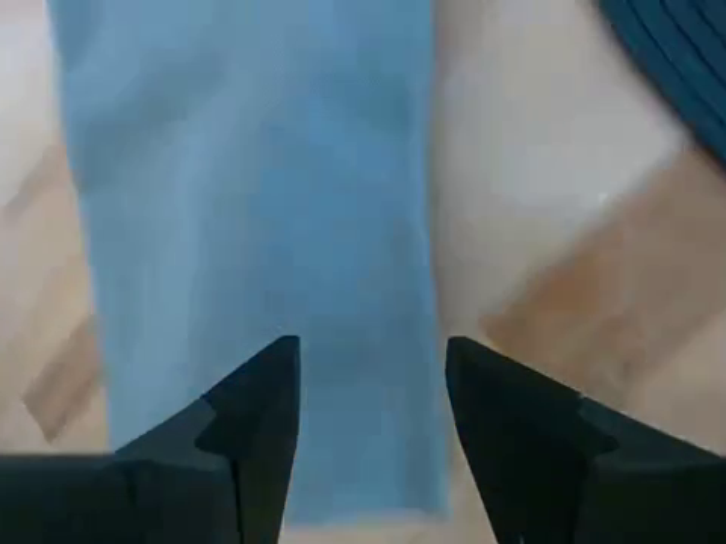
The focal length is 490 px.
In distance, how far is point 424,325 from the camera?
0.13 meters

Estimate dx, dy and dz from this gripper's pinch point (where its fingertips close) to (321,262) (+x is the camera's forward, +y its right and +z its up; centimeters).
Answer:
(2.6, -1.6, 2.3)

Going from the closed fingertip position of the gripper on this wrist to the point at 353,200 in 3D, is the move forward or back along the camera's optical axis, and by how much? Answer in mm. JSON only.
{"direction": "forward", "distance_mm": 23}

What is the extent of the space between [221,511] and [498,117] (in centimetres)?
10.8

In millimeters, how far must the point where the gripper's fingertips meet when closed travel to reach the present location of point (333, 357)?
29

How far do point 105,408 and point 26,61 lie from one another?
0.12 metres

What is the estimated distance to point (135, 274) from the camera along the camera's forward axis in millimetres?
154

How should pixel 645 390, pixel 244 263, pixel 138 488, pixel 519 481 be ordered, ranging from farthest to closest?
pixel 244 263, pixel 645 390, pixel 519 481, pixel 138 488

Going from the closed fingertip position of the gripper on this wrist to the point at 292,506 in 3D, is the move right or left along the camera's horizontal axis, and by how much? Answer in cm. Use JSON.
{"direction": "left", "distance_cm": 2.5}

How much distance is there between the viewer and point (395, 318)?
0.13 m

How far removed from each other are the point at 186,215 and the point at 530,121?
100 mm

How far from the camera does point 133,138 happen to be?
5.98 inches

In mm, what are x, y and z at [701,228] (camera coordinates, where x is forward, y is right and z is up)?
(113, 75, 10)

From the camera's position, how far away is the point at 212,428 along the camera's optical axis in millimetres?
63

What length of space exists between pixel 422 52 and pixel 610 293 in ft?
0.25

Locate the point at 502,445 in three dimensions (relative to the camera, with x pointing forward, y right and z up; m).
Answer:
(0.081, 0.023, -0.028)

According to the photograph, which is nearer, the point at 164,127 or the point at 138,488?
the point at 138,488

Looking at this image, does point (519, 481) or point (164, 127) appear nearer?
point (519, 481)

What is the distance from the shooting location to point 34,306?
0.17 metres

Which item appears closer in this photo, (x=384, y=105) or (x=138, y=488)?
(x=138, y=488)

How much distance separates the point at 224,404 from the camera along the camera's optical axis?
70 mm

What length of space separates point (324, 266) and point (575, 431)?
0.272ft

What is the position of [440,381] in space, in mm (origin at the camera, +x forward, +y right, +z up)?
(130, 20, -29)

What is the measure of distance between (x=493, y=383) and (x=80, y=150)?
15.0 centimetres

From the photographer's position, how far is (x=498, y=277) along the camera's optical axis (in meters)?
0.12

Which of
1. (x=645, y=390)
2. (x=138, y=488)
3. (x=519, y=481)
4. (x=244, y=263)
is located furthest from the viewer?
(x=244, y=263)

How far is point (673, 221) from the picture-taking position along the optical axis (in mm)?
114
